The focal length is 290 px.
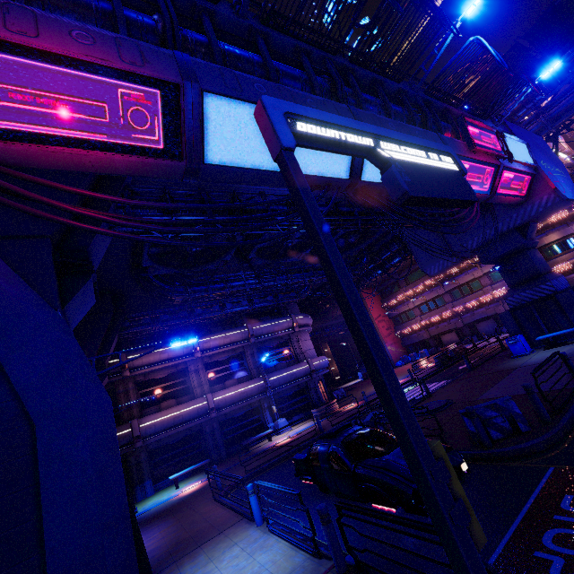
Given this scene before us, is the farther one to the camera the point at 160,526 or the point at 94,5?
the point at 160,526

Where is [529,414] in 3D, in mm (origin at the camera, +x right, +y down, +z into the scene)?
(7608, 4008, 9000)

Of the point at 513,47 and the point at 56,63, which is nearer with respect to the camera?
the point at 56,63

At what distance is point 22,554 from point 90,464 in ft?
3.49

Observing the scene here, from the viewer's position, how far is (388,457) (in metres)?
6.98

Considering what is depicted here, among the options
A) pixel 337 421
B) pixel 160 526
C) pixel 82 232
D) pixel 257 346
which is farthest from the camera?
pixel 257 346

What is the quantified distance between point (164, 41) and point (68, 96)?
269cm

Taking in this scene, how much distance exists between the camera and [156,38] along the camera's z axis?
613cm

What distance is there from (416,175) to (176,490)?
20.6 metres

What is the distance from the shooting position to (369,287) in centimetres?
4656

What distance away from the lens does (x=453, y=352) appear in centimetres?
2786

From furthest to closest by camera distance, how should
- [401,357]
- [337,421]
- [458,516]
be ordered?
[401,357]
[337,421]
[458,516]

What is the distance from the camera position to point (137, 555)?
19.4ft

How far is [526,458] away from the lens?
23.2 feet

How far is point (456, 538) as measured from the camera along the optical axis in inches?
96.8

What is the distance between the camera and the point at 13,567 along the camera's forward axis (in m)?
3.31

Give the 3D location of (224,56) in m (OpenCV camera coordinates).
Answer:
(-1.52, -5.63, 7.00)

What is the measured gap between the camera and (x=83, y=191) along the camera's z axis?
504 centimetres

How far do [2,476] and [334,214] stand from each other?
13.1 metres

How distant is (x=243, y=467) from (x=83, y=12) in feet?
62.4

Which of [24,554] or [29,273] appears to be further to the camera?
[29,273]

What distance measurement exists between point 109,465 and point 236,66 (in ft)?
28.4

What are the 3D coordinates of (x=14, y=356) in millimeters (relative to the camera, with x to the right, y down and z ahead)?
(-3662, 935, 3861)
